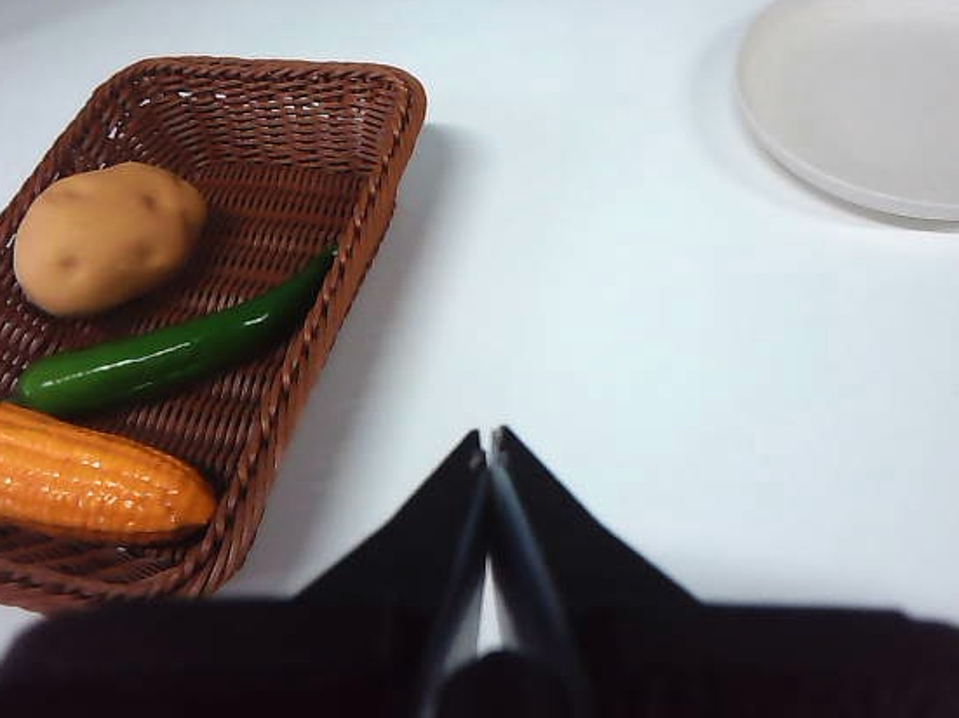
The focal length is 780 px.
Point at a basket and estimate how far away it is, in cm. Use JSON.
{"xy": [364, 223], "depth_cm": 34.8}
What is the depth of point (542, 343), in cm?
37.3
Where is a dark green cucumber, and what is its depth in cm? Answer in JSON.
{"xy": [166, 355], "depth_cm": 34.2}
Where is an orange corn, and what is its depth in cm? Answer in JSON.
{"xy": [61, 477], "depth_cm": 29.5}
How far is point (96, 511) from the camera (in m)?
0.29
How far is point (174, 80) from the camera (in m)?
0.44
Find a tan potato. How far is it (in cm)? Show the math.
Position in the image: (108, 237)
Edge pixels: (84, 173), (134, 297)
Apparent size = sqrt((134 - 84)**2 + (297 - 173)**2) = 134 px
Actual size ~ 6.1 cm
Distance from the camera = focal length * actual size / apparent size = 780 * 6.1 / 134 = 35.5 cm
